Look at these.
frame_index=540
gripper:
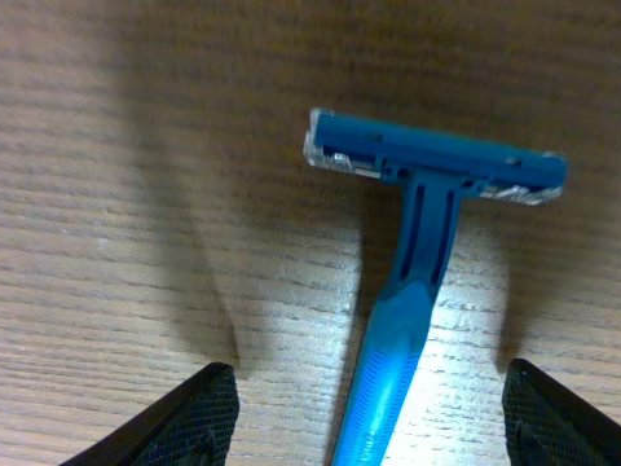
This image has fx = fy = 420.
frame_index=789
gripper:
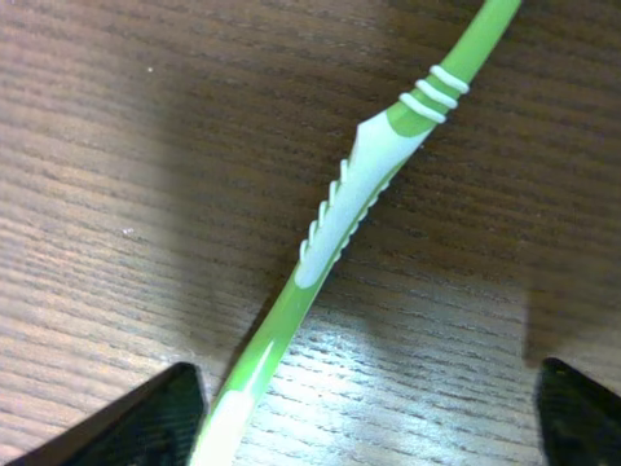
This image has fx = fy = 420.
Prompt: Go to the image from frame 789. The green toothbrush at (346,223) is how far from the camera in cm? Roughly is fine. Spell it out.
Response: nine centimetres

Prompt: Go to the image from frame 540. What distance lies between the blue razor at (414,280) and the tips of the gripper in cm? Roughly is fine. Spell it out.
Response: four centimetres

